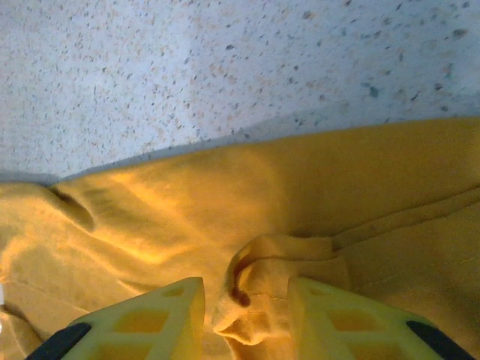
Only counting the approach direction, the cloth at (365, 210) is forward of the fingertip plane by 0.022m.
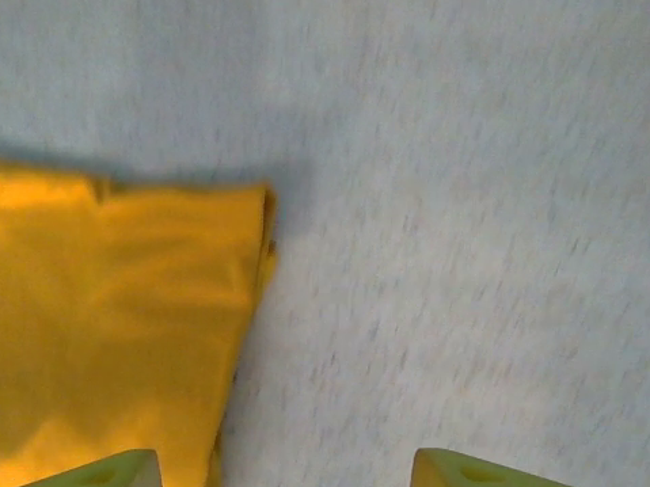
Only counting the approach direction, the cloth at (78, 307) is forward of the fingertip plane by 0.225m.
